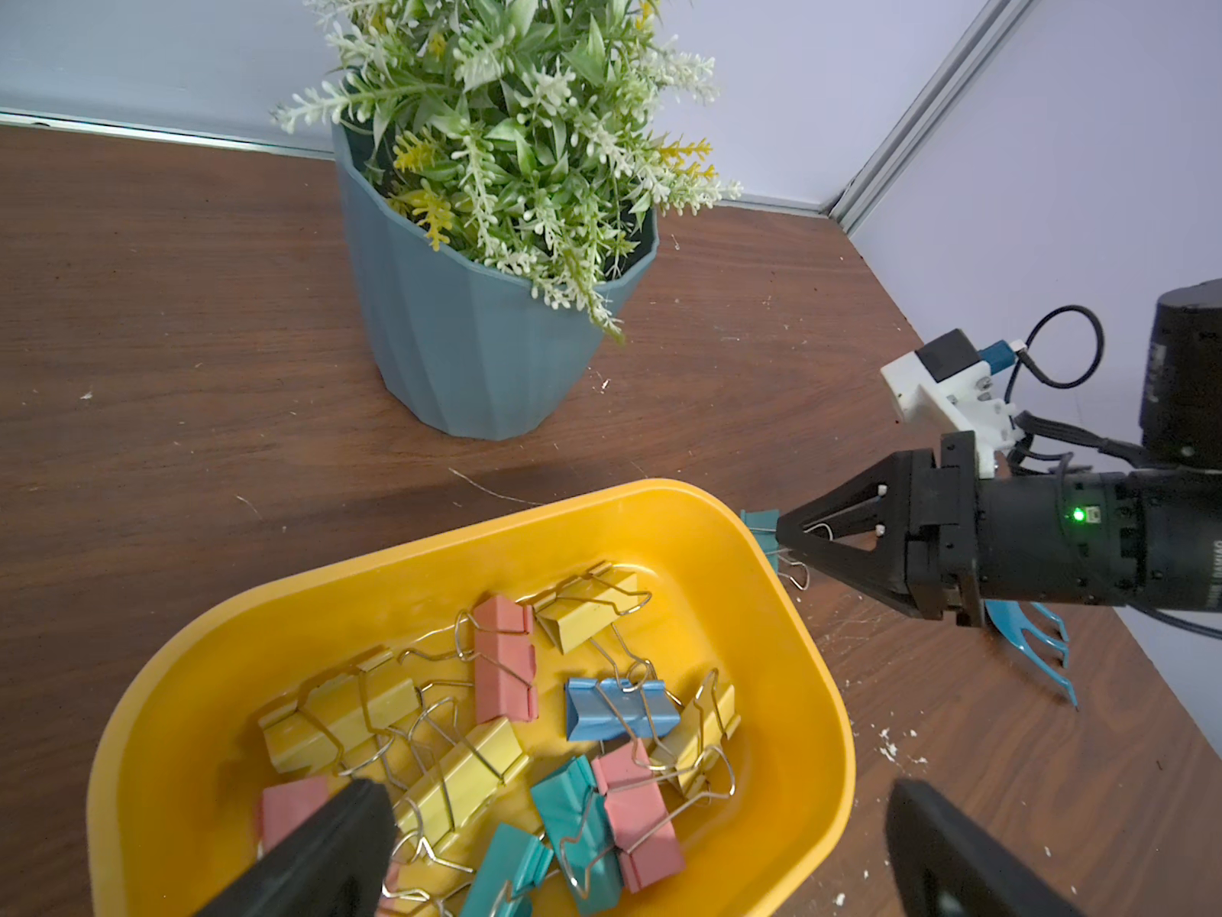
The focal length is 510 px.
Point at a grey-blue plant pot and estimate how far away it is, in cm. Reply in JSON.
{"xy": [480, 354], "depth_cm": 22.2}
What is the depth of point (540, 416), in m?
0.29
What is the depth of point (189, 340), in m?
0.25
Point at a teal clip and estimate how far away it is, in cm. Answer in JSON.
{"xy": [567, 800], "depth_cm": 21.5}
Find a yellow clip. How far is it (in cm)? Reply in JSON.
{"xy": [318, 724], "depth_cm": 19.4}
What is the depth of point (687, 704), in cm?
26.5
